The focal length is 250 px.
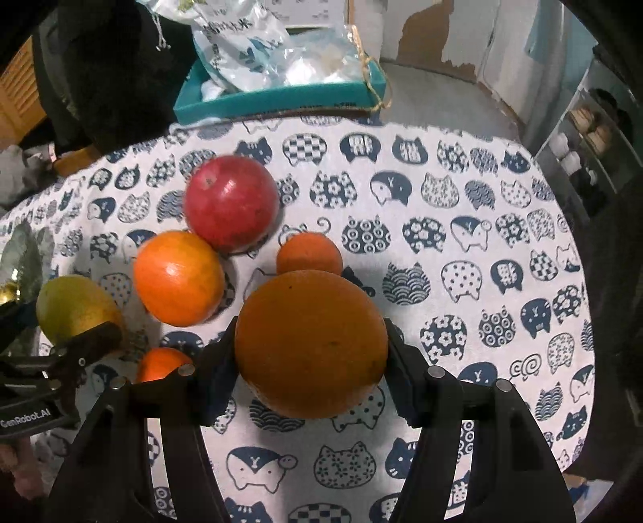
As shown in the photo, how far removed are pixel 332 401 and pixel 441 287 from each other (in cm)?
14.5

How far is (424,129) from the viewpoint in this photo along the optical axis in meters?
0.218

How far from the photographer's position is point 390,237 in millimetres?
199

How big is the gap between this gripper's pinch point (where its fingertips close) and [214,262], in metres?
0.073

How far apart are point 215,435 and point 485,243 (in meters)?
0.275

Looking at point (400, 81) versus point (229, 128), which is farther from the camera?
point (400, 81)

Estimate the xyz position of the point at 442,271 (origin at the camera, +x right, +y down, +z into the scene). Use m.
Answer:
(0.109, 0.009, 0.185)

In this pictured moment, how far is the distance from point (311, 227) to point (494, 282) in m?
0.171

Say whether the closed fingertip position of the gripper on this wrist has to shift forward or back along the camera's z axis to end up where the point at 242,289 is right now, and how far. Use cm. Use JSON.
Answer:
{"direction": "forward", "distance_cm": 5.5}

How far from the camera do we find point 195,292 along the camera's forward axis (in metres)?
0.135

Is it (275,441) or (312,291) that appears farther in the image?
(275,441)

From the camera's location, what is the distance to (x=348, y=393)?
0.253ft

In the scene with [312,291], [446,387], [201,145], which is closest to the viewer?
[446,387]

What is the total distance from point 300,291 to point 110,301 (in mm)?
139

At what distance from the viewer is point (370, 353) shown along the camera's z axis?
8.1 cm

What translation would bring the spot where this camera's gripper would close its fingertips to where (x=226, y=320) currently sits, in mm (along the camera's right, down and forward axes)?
(-64, 8, 45)

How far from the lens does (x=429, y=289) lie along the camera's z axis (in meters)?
0.180

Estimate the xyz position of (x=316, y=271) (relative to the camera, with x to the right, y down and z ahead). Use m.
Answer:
(0.002, 0.004, 0.097)

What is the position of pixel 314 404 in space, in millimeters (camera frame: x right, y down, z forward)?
(1, 50, 76)

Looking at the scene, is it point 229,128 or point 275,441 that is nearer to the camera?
point 275,441

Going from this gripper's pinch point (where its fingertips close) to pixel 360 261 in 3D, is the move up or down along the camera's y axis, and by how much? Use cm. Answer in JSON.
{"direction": "up", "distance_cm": 3.6}

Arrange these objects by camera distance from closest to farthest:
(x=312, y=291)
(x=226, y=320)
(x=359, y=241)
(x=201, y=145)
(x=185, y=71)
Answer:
(x=312, y=291)
(x=226, y=320)
(x=359, y=241)
(x=201, y=145)
(x=185, y=71)

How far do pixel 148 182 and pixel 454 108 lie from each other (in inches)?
51.50

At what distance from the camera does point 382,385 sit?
154mm

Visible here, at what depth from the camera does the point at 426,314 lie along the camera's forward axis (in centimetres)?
17.2

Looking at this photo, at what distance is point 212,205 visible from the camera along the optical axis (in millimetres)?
147

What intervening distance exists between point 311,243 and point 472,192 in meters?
0.182
